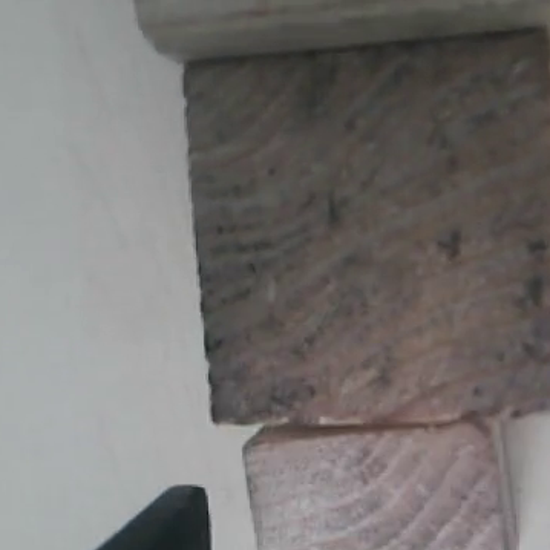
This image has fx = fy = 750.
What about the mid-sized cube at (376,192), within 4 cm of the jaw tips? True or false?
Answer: False
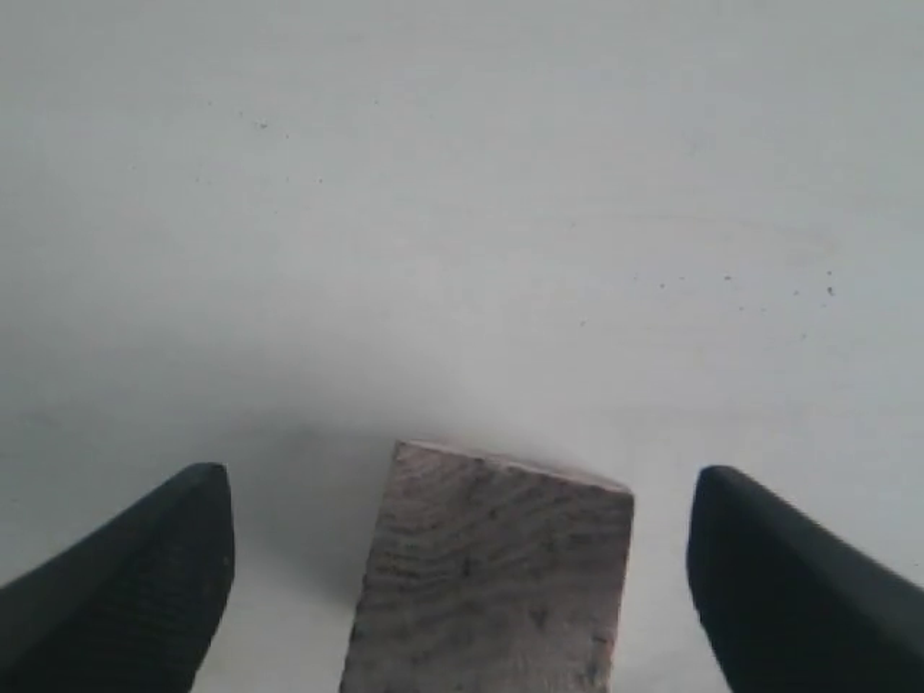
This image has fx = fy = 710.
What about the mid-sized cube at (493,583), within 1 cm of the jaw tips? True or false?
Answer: False
